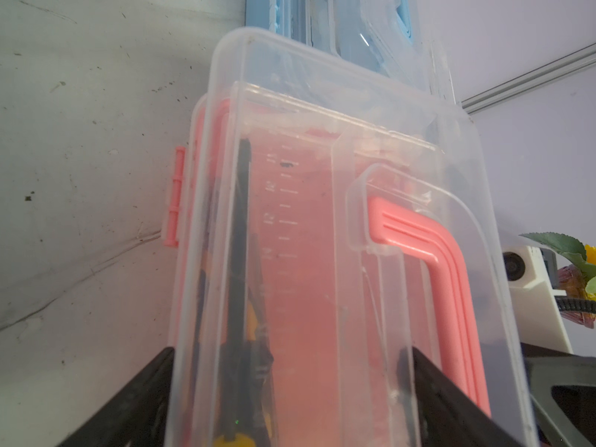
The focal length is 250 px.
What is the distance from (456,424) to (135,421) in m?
0.085

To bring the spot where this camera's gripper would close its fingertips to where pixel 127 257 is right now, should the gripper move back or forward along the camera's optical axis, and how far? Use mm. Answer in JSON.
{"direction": "forward", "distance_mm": 49}

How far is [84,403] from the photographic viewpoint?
4.89 inches

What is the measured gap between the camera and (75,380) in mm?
123

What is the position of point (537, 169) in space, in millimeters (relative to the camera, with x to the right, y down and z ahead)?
(567, -120, 603)

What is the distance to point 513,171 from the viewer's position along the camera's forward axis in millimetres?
630

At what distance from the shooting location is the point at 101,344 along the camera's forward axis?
0.432ft

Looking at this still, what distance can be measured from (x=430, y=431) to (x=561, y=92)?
841 millimetres

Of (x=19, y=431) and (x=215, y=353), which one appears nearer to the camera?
(x=215, y=353)

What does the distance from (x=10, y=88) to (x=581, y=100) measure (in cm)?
91.9

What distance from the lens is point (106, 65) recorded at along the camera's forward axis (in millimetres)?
150

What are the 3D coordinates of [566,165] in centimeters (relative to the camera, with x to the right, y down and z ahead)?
(60.6, -12.4, 57.6)

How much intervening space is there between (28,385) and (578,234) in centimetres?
85.4

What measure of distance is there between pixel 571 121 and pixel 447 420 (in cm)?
81.5

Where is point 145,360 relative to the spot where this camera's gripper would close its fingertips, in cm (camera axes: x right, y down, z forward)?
(-8.7, 2.5, 4.9)

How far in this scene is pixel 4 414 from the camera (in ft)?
0.347

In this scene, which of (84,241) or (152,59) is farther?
(152,59)

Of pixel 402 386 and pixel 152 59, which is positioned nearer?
pixel 402 386

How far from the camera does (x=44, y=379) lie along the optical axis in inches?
4.55

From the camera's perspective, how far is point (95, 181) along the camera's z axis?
0.455 ft

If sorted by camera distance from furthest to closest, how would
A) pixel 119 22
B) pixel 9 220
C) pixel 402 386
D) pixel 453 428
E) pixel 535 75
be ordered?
1. pixel 535 75
2. pixel 119 22
3. pixel 9 220
4. pixel 402 386
5. pixel 453 428

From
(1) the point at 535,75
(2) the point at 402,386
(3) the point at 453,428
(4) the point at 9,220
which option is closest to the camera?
(3) the point at 453,428

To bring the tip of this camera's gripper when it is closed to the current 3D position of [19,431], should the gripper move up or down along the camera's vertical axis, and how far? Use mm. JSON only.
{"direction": "down", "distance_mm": 37}

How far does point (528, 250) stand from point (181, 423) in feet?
0.894

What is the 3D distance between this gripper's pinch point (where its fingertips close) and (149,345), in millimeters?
102

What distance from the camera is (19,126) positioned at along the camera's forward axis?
0.120 meters

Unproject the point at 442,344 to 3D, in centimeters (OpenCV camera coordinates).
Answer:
(5.7, 4.5, 10.1)
